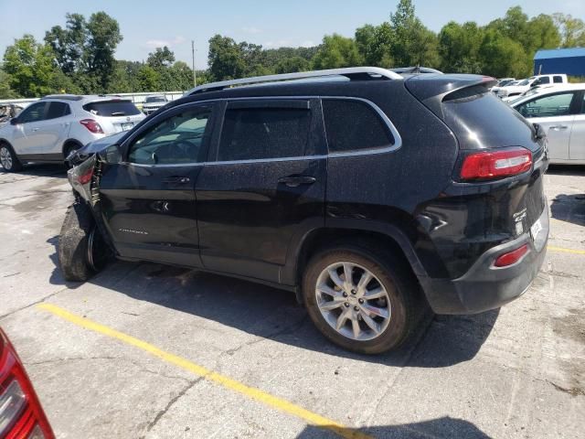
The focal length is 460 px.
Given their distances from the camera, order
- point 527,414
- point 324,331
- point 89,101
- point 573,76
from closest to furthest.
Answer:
point 527,414, point 324,331, point 89,101, point 573,76

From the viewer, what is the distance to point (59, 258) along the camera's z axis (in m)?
4.66

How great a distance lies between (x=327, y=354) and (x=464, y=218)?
4.47 ft

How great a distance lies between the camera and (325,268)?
3146 millimetres

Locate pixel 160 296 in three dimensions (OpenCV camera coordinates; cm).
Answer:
(-125, 73, 434)

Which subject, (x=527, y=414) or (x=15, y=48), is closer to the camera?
(x=527, y=414)

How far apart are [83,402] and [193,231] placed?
4.83 feet

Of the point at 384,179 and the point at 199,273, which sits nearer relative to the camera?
the point at 384,179

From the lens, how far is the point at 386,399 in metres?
2.76

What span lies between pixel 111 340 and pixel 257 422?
158 cm

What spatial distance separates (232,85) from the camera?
12.7 feet

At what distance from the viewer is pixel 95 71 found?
2749 inches

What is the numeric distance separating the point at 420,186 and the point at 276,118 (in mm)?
1211

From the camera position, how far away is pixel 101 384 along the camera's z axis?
306 cm

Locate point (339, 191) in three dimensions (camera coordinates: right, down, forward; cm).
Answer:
(30, -18, 295)

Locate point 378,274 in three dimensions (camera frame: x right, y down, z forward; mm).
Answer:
(551, 353, 2932)

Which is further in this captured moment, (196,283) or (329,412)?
(196,283)

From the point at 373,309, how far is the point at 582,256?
9.59 ft

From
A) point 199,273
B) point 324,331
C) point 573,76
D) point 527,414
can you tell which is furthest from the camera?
point 573,76

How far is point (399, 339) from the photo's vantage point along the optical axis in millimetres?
3029

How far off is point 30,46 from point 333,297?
6034 cm

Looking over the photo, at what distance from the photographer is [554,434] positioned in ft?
7.84

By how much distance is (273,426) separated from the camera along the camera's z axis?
260 centimetres
